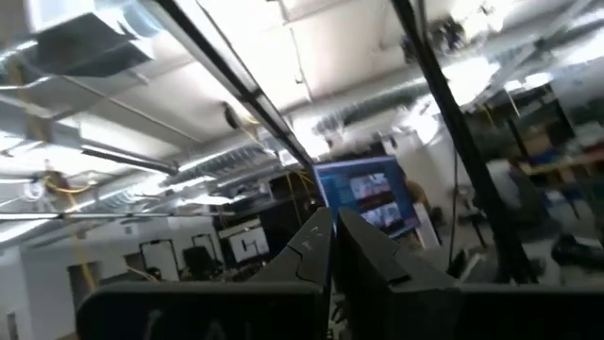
Find the distance between the spot at pixel 283,104 and the camera. (in meters) No need to be exact.
In camera coordinates, the spot at pixel 283,104 has a depth of 3.1 m.
Less than 2 m between the lens and the spot at pixel 170,169? (Y/N)
N
Is it the spot at pixel 397,128 or the spot at pixel 190,105 that's farther from the camera?
Depth comparison of the spot at pixel 397,128 and the spot at pixel 190,105: the farther is the spot at pixel 397,128.
am i right that the spot at pixel 174,213 is further from camera than the spot at pixel 555,119
(Y/N)
Y
